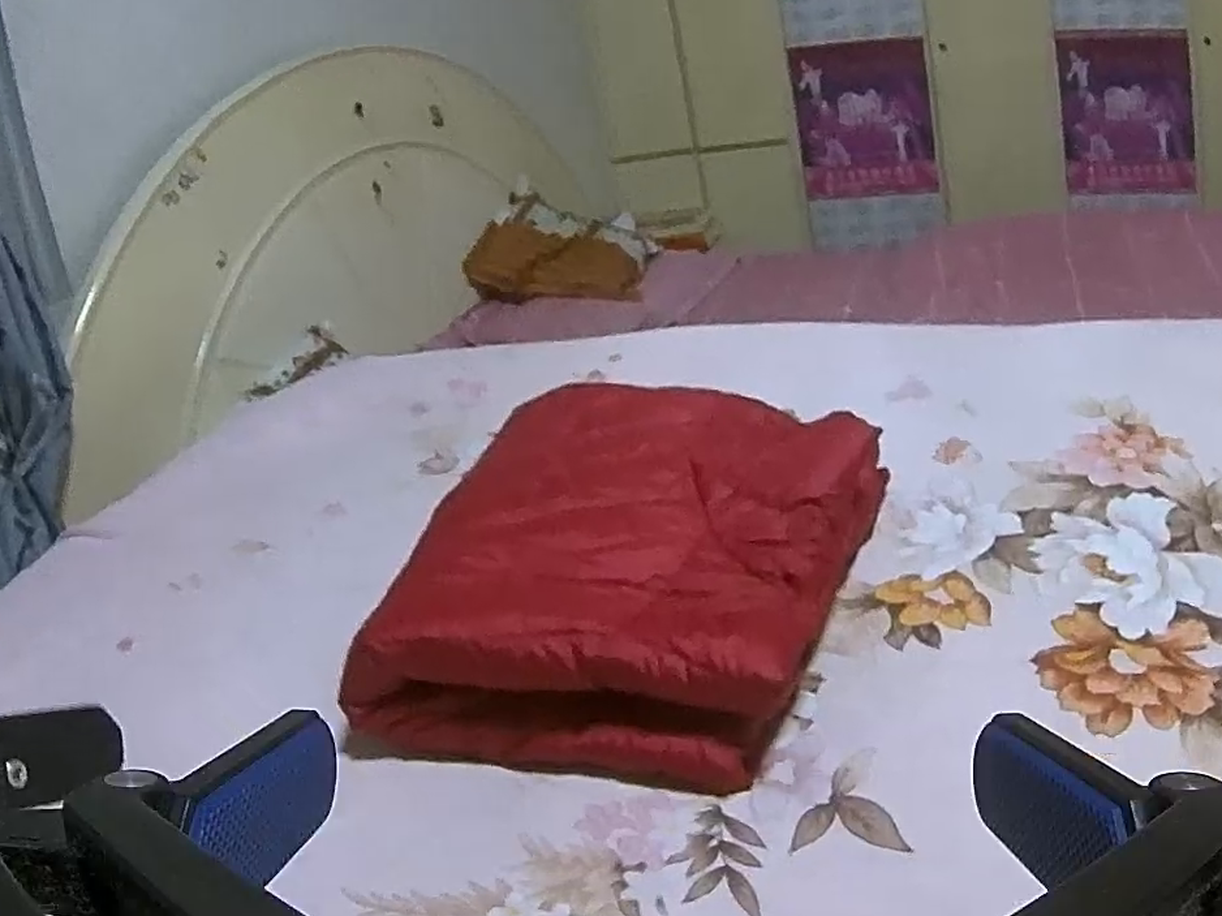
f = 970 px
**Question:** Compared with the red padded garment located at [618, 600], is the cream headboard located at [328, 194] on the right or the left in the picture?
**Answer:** left

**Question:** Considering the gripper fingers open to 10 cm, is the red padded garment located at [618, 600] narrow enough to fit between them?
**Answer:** no

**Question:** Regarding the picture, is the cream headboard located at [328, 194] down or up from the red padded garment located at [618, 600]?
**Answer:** up

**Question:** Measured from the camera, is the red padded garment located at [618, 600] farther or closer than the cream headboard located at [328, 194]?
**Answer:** closer

